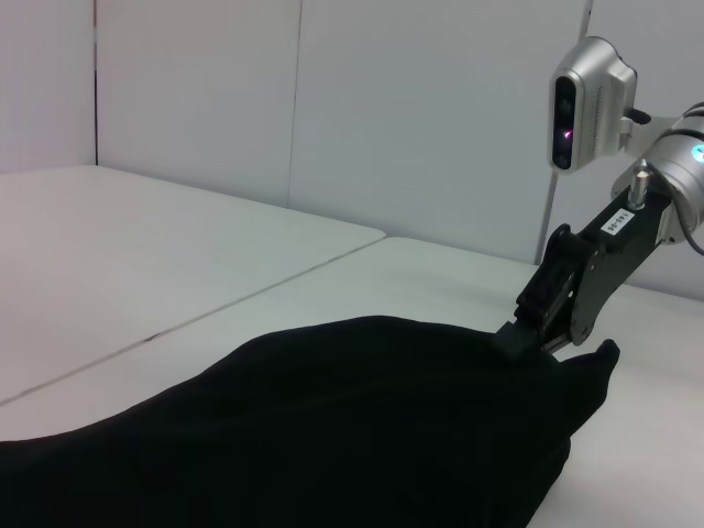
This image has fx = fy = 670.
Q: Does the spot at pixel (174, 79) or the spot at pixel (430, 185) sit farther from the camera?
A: The spot at pixel (174, 79).
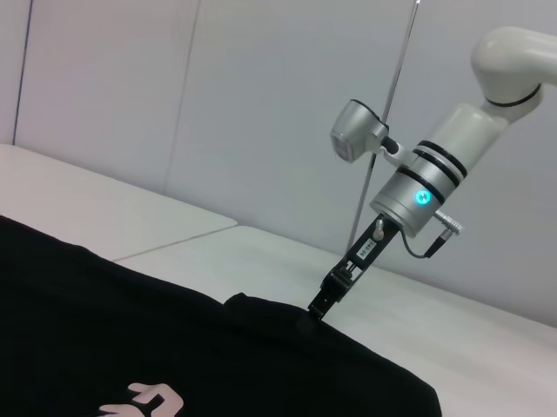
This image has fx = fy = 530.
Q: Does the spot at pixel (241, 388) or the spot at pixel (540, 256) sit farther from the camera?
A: The spot at pixel (540, 256).
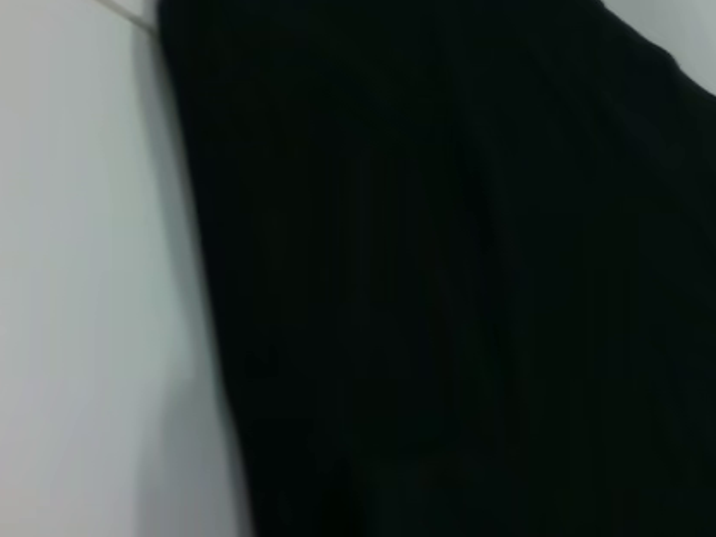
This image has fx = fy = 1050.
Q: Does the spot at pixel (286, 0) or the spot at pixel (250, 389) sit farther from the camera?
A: The spot at pixel (286, 0).
